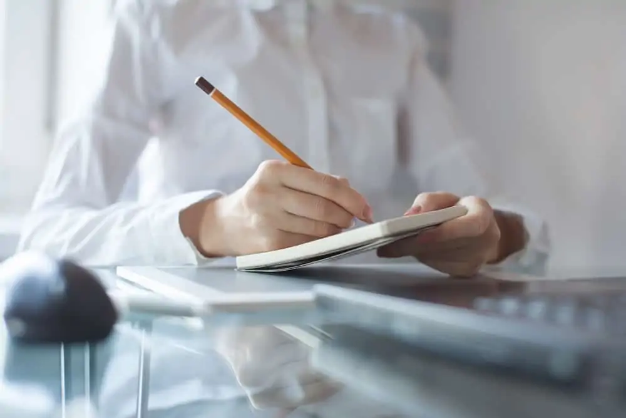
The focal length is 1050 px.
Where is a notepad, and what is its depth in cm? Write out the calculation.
Location: (347, 241)
Edges: (238, 269), (465, 211)
Size in the image = √((465 − 238)² + (269 − 211)²) = 234 px
Real size ≈ 14.5 cm
Distance from the camera = focal length × real size ÷ size in the image = 1050 × 14.5 ÷ 234 = 65.1 cm
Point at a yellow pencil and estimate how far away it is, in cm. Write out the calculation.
Location: (250, 123)
Edges: (196, 78), (312, 168)
Size in the image = √((312 − 196)² + (168 − 78)²) = 147 px
Real size ≈ 10.5 cm
Distance from the camera = focal length × real size ÷ size in the image = 1050 × 10.5 ÷ 147 = 75.0 cm
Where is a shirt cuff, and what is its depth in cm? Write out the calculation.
Location: (173, 232)
Edges: (169, 266), (184, 193)
Size in the image = √((184 − 169)² + (266 − 193)²) = 75 px
Real size ≈ 5.8 cm
Distance from the camera = focal length × real size ÷ size in the image = 1050 × 5.8 ÷ 75 = 81.2 cm
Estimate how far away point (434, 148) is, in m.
1.111
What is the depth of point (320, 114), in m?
1.022
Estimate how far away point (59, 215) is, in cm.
88.7
